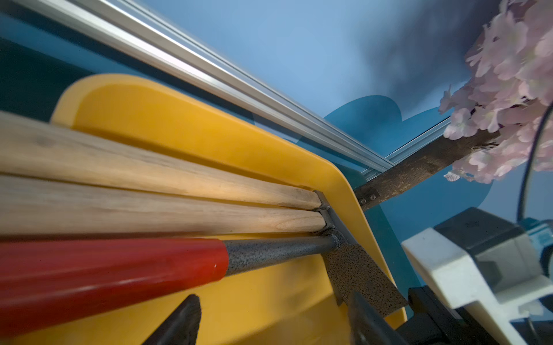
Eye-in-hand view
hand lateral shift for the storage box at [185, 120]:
Left: 7.5 cm.
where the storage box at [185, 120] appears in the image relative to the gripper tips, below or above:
Above.
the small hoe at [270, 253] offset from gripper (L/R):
Left: 0.2 cm.
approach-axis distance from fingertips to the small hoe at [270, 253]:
5.6 cm.
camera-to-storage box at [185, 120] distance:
16.4 cm.
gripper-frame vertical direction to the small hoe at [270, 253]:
Down.
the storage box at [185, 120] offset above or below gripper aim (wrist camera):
Up: 6.2 cm.
